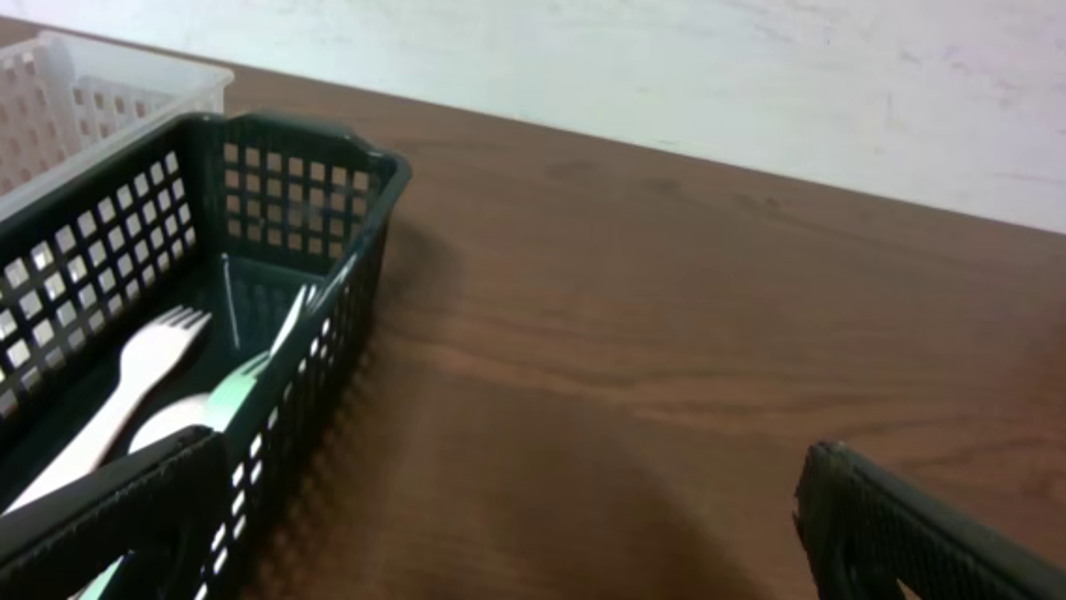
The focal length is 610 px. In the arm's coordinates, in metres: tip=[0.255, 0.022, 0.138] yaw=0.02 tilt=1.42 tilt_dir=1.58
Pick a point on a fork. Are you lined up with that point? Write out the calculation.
Fork: pixel (128, 385)
Spot straight below the gripper: below the image
Gap right in the image: about -0.156 m
Gap up in the image: about 0.129 m
Image right, in the arm's axes = (cos(yaw), sin(yaw)) = (cos(0.02), sin(0.02)) = (1.000, 0.020)
Image up, in the arm's axes = (-sin(yaw), cos(yaw)) = (-0.020, 1.000)
Move = gap right * image right + gap up * image up = -0.156 * (1.000, 0.020) + 0.129 * (-0.020, 1.000) = (-0.159, 0.126) m
New position = tip + move = (0.255, 0.022) + (-0.159, 0.126) = (0.096, 0.148) m
Length of the move = sqrt((-0.159)^2 + 0.126^2) = 0.203 m
Lined up (within 0.02 m)? 0.203 >= 0.02, so no
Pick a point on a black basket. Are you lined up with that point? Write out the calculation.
Black basket: pixel (196, 282)
Spot straight below the gripper: below the image
Gap right in the image: about -0.160 m
Gap up in the image: about 0.206 m
Image right, in the arm's axes = (cos(yaw), sin(yaw)) = (cos(0.02), sin(0.02)) = (1.000, 0.020)
Image up, in the arm's axes = (-sin(yaw), cos(yaw)) = (-0.020, 1.000)
Move = gap right * image right + gap up * image up = -0.160 * (1.000, 0.020) + 0.206 * (-0.020, 1.000) = (-0.164, 0.203) m
New position = tip + move = (0.255, 0.022) + (-0.164, 0.203) = (0.091, 0.225) m
Length of the move = sqrt((-0.164)^2 + 0.203^2) = 0.261 m
Lined up (within 0.02 m)? 0.261 >= 0.02, so no
